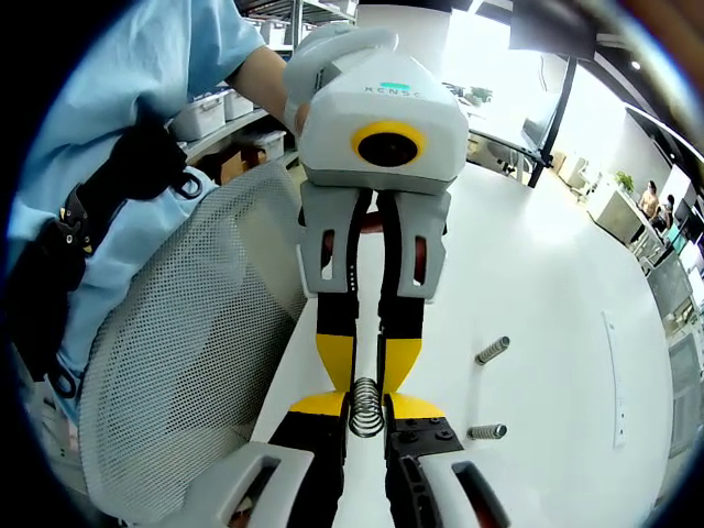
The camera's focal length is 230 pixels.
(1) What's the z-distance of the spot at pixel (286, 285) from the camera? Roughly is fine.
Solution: The depth is 30 cm.
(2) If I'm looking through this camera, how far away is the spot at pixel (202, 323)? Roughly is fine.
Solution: That's 20 cm.
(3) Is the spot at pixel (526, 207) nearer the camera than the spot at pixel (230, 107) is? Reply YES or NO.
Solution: YES
